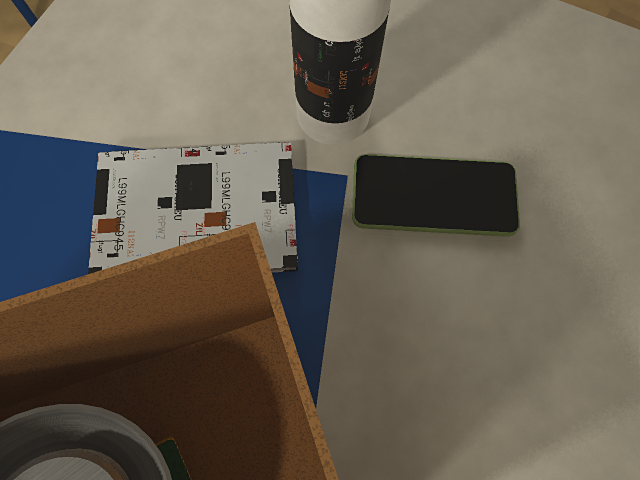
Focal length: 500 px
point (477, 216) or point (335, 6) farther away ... Point (477, 216).
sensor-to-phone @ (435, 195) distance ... 0.484 m.
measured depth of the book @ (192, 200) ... 0.473 m.
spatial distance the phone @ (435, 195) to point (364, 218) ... 0.073 m.
